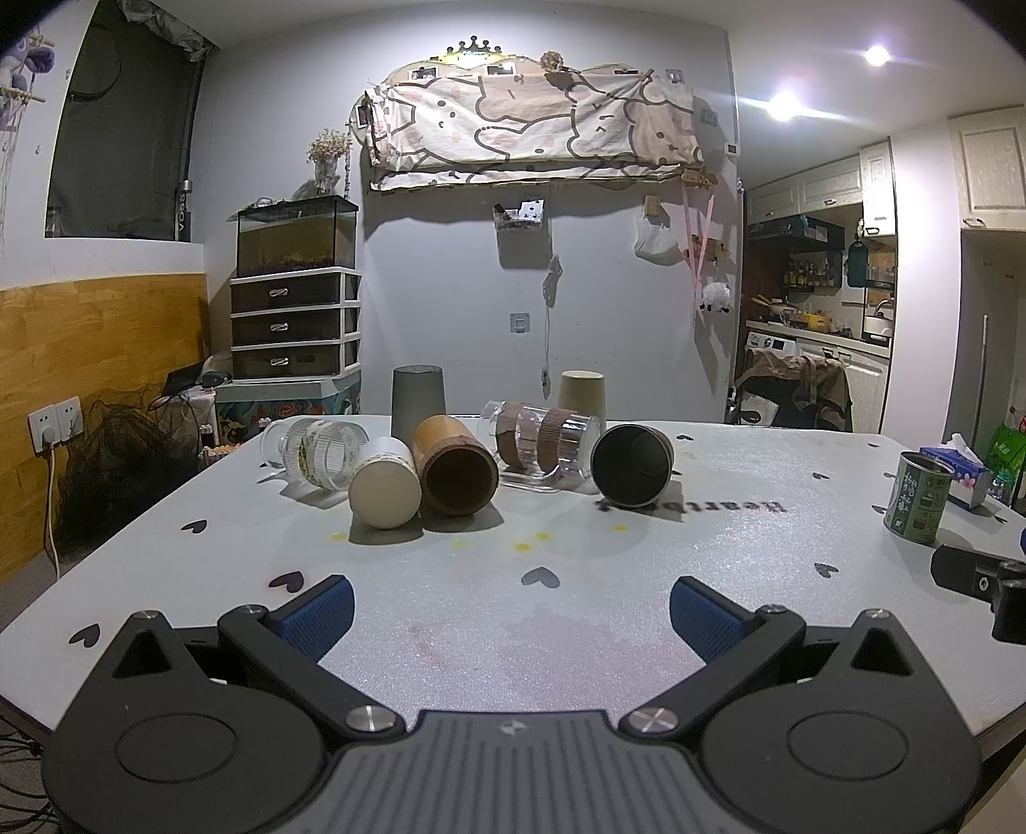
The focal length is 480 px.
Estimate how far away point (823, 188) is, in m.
1.984
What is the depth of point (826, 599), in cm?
30.5
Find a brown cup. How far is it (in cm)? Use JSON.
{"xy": [457, 470], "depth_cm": 46.0}
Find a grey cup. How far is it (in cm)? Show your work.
Position in the image: (418, 386)
Edge pixels: (391, 405), (445, 407)
Apparent size = √((445 - 391)² + (407 - 405)²) = 54 px
Actual size ≈ 6.6 cm
Depth = focal length · actual size / apparent size = 480 · 6.6 / 54 = 58.7 cm
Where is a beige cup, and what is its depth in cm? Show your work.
Position in the image: (582, 389)
Edge pixels: (558, 400), (605, 400)
Apparent size = 605 - 558 = 47 px
Actual size ≈ 5.9 cm
Depth = focal length · actual size / apparent size = 480 · 5.9 / 47 = 60.3 cm
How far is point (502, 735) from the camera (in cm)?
5.7
